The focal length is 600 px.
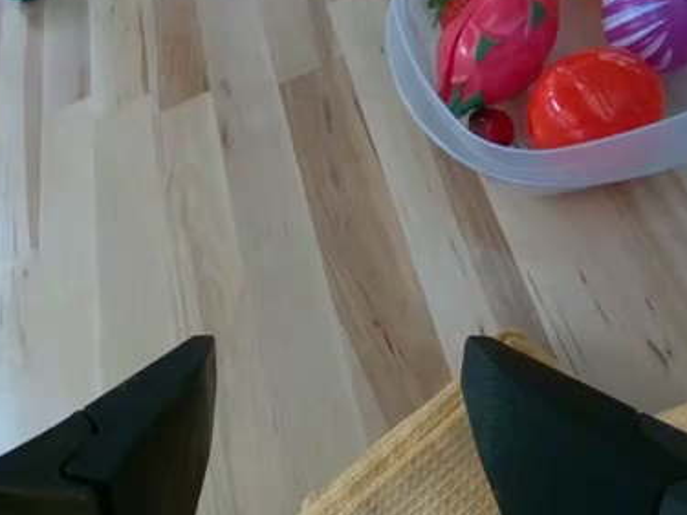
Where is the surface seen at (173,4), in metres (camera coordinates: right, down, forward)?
(-0.129, -0.191, 0.439)

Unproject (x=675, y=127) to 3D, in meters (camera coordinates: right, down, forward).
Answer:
(0.132, -0.052, 0.248)

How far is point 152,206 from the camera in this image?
1.188 ft

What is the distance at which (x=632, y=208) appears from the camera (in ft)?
0.92

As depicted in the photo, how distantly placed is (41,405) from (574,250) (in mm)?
294

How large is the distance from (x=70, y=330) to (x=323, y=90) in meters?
0.21

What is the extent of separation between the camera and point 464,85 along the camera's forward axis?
29.2 centimetres

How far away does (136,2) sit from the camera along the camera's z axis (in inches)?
17.89

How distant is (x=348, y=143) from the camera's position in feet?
1.12

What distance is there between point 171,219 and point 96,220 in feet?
0.18

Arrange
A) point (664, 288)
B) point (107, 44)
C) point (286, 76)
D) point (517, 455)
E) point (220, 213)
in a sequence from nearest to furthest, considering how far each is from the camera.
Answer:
point (517, 455)
point (664, 288)
point (220, 213)
point (286, 76)
point (107, 44)

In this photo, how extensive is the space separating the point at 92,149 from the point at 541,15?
11.48 inches

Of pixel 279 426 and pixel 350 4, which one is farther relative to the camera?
pixel 350 4

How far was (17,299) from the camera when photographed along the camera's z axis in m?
0.36

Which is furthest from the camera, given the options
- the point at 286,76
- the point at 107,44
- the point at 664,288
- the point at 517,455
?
the point at 107,44

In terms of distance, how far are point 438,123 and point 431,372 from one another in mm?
128

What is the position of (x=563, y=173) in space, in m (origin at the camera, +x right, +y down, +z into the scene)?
(0.095, -0.037, 0.267)

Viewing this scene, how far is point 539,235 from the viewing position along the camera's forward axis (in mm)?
288

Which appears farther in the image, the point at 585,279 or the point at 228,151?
the point at 228,151

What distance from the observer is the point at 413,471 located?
0.711ft

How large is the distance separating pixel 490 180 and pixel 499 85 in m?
0.05

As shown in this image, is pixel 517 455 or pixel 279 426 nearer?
pixel 517 455

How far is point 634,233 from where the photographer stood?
277 mm
